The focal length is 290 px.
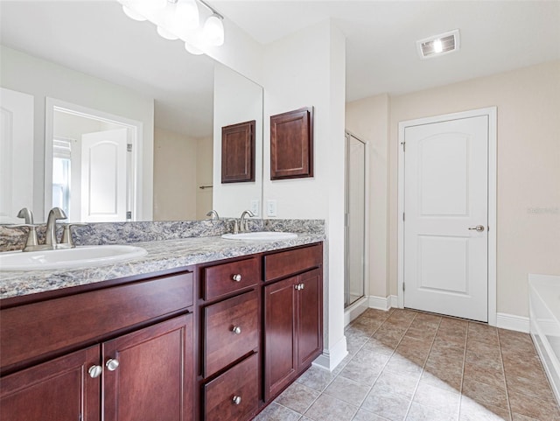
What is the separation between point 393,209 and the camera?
10.3 ft

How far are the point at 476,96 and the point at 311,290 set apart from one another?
2.48 meters

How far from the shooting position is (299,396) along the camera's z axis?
159 cm

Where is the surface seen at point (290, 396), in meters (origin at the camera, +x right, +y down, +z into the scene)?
(0.06, 1.03, 1.60)

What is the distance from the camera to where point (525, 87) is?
2.51m

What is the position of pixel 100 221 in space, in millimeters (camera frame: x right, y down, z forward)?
(-815, 48, 1313)

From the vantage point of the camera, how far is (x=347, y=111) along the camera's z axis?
10.8 ft

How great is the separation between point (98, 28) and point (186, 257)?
1.16m

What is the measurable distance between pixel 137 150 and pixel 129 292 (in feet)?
2.96

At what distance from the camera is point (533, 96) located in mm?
2473

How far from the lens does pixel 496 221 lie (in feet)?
8.55

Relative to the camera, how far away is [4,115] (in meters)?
1.04

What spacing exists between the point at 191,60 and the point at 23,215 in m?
1.22

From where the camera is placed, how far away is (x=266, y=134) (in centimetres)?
219

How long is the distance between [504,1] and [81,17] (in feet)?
7.62

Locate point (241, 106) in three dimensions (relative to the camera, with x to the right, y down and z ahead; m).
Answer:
(-0.27, -0.75, 2.09)

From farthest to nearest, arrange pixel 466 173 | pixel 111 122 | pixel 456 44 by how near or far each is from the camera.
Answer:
pixel 466 173 > pixel 456 44 > pixel 111 122

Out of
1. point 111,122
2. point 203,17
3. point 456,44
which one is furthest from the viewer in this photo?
point 456,44

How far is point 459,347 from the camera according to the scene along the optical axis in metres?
2.18

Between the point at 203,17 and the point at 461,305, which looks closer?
the point at 203,17

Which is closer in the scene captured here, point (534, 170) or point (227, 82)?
point (227, 82)

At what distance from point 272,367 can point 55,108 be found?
1.49 m

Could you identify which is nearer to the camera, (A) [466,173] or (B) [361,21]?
(B) [361,21]
